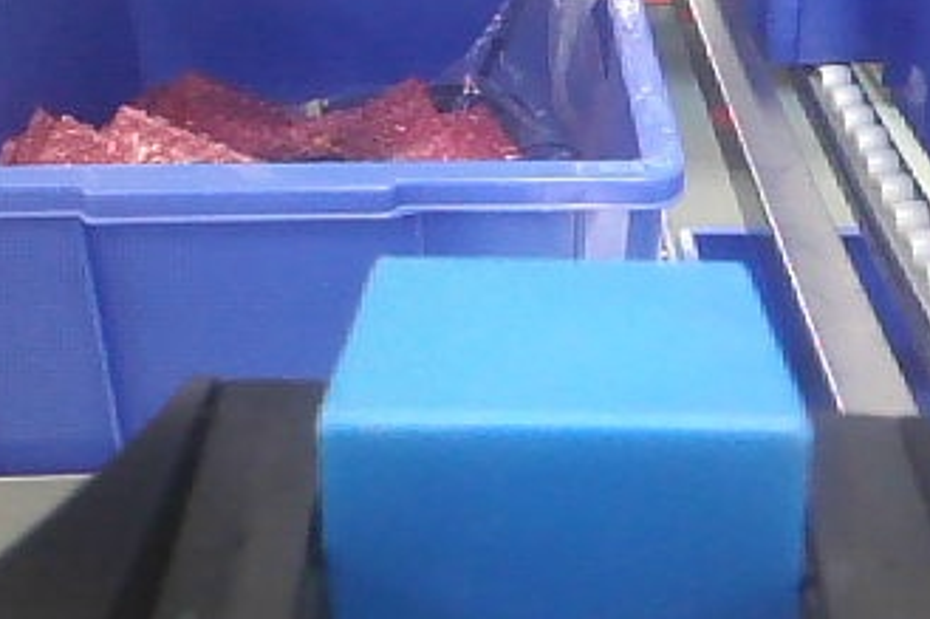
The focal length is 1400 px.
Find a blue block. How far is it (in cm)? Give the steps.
Location: (569, 445)
Endpoints: (326, 546), (801, 546)
Size in pixels = 801 - 326 = 475 px
Real size: about 3.3 cm
Depth = focal length * real size / size in pixels = 1400 * 3.3 / 475 = 9.7 cm
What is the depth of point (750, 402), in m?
0.095
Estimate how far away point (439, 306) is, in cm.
10.8
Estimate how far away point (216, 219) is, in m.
0.565
